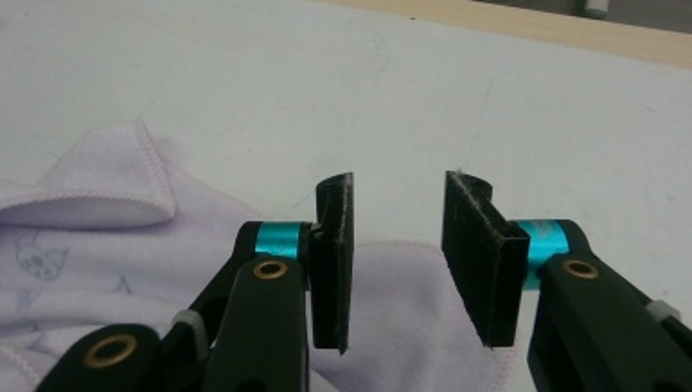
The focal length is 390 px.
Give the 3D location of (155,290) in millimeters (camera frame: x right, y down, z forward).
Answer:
(-86, 43, 179)

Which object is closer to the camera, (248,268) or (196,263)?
(248,268)

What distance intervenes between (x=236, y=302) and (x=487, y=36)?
0.891 ft

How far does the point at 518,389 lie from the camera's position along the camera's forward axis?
14.8cm

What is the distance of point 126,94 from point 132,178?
0.080 metres

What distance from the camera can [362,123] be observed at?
230mm

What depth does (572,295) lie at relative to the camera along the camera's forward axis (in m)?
0.063

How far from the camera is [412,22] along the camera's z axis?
28.5 cm

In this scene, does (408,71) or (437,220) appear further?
(408,71)

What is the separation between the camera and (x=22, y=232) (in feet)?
0.635

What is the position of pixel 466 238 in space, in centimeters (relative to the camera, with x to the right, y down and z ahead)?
(2.9, 1.0, 9.2)

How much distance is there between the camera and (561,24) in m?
0.312

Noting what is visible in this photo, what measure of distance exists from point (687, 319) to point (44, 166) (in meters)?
0.334

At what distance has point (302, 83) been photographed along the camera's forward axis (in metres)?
0.255

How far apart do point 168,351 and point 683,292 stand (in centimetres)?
20.5

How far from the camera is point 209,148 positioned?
227 mm

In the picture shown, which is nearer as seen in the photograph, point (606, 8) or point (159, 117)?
point (159, 117)
